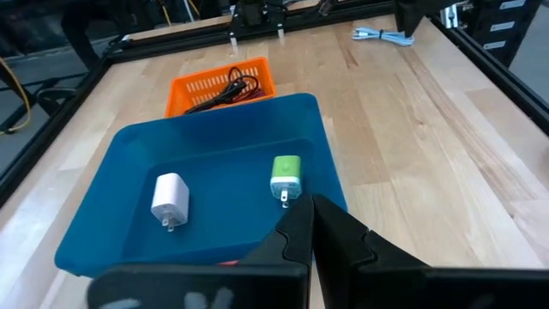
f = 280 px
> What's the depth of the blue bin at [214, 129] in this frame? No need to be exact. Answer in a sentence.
The blue bin at [214, 129] lies at roughly 36 cm from the camera.
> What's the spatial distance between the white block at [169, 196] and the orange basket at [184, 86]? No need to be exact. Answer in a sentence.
A straight line from the white block at [169, 196] to the orange basket at [184, 86] would be 23 cm long.
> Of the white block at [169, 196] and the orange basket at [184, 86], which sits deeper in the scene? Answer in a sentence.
Of the two, the white block at [169, 196] and the orange basket at [184, 86], the farther is the orange basket.
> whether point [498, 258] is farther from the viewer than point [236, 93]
no
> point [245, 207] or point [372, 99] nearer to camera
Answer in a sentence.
Point [245, 207] and point [372, 99] differ in depth, and the closer of them is point [245, 207].
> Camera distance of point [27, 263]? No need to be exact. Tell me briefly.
In camera coordinates, point [27, 263] has a depth of 32 cm.
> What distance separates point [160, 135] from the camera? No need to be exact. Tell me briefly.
Along the camera's viewing axis, point [160, 135] is 36 cm out.
